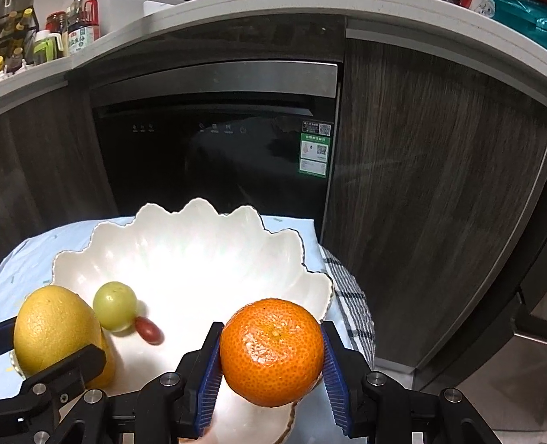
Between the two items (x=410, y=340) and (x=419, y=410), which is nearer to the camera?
(x=419, y=410)

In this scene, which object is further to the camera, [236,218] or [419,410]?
[236,218]

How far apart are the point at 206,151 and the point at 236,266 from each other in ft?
0.90

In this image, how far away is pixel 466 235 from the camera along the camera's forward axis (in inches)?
13.30

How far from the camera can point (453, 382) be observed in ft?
1.21

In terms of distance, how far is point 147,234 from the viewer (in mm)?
282

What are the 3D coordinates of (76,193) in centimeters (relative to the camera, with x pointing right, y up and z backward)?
(-53.0, 9.8, -58.1)

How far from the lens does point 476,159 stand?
11.03 inches

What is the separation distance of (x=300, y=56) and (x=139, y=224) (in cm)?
29.9

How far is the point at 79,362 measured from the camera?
0.294 ft

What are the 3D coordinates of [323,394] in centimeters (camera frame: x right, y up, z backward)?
(4.0, -13.4, -17.6)

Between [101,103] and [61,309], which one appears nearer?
[61,309]

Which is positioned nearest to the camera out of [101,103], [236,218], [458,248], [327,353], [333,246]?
[327,353]

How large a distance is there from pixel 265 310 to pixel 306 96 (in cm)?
32.7

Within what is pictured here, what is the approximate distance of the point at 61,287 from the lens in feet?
0.36

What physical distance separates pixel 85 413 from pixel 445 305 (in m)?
0.54

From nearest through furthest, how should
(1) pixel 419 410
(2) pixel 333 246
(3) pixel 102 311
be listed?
(1) pixel 419 410
(3) pixel 102 311
(2) pixel 333 246

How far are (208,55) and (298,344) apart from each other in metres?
0.43

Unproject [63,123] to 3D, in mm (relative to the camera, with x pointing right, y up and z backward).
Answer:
(-519, 271, -485)

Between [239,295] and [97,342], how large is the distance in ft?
0.52

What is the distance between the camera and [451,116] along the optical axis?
0.27 m

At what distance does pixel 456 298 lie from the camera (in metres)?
0.40

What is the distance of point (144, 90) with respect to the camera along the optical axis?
435 mm
